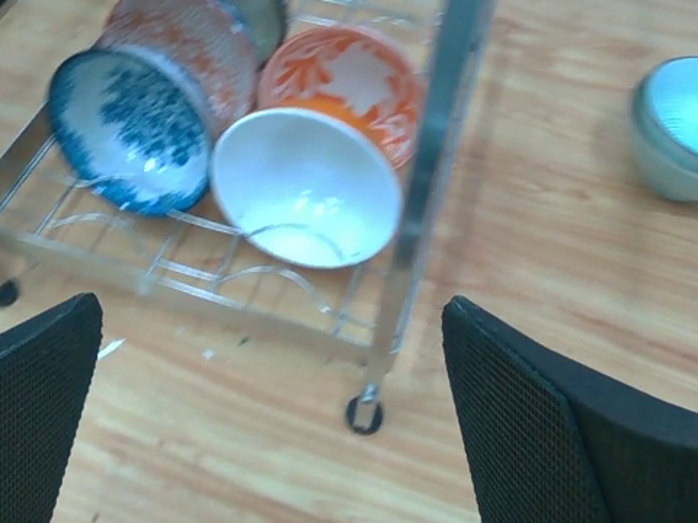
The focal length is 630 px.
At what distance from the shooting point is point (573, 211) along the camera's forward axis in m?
0.50

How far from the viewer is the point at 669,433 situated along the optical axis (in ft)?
0.24

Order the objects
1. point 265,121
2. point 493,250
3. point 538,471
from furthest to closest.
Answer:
1. point 493,250
2. point 265,121
3. point 538,471

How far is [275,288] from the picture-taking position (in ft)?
1.44

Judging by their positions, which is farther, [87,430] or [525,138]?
[525,138]

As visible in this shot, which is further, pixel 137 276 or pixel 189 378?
pixel 137 276

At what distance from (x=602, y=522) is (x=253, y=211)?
34.3 centimetres

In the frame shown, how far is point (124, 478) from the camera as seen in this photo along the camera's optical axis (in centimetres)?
36.5

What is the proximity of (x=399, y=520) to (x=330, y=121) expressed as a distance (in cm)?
23.0

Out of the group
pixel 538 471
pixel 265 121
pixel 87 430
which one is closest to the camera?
pixel 538 471

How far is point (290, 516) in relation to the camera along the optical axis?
36.4cm

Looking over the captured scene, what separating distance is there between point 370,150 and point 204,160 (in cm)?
12.7

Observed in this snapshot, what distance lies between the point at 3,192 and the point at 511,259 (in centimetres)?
35.8

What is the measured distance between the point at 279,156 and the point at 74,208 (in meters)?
0.19

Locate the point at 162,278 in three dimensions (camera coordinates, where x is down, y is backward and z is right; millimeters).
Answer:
(12, -436, -133)

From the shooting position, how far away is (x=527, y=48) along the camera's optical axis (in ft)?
1.96

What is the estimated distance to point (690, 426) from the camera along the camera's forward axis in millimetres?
81

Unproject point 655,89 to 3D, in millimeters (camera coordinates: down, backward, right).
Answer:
(-129, -477, 225)

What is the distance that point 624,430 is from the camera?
76 mm

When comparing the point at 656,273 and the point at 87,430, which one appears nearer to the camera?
the point at 87,430

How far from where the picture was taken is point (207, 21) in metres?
0.40

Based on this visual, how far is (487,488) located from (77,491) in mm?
314

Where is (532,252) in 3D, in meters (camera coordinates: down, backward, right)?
(-0.008, -0.476, 0.134)
